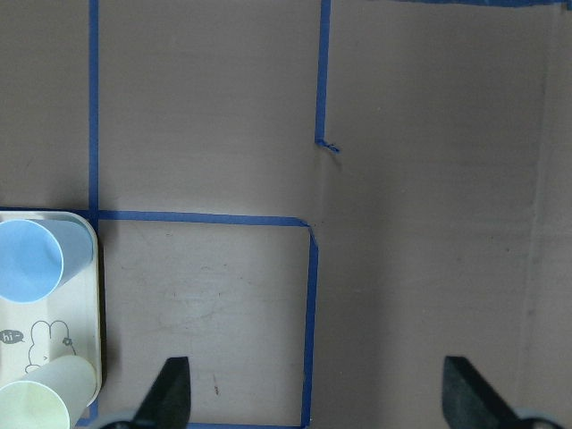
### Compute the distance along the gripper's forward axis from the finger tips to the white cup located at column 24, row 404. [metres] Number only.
0.250

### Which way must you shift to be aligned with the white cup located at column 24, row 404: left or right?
left

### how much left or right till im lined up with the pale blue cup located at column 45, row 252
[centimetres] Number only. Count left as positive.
27.9

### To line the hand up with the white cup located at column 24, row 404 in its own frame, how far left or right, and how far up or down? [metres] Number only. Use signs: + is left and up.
(0.289, -0.169)

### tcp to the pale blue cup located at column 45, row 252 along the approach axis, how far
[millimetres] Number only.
287

